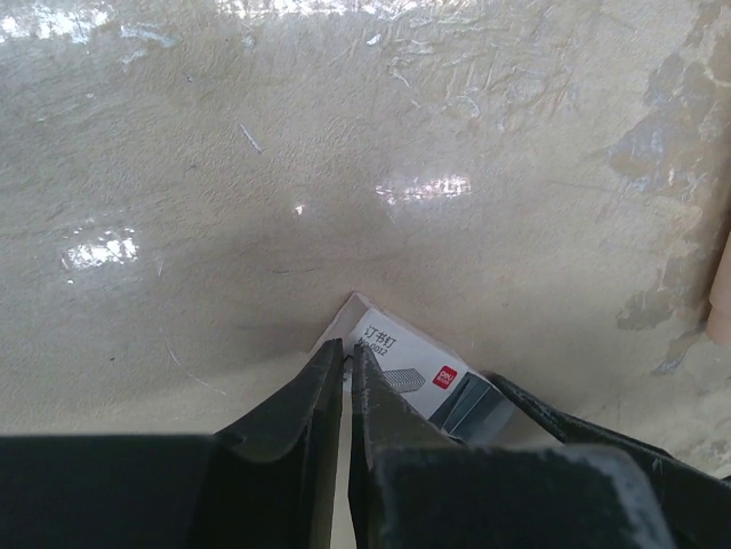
So how far away from us is point 661,219 in this picture (cm)? Answer: 19.8 cm
Distance from point 661,219 to point 330,145 (cm)? Answer: 15.5 cm
What is the true 3D distance from point 661,440 to point 660,255 (cm)? Answer: 14.3 cm
Work out whether point 279,445 or point 661,440 is the more distant one. Answer: Point 661,440
Of point 660,255 and point 401,318, which one is farther from the camera? Answer: Point 660,255
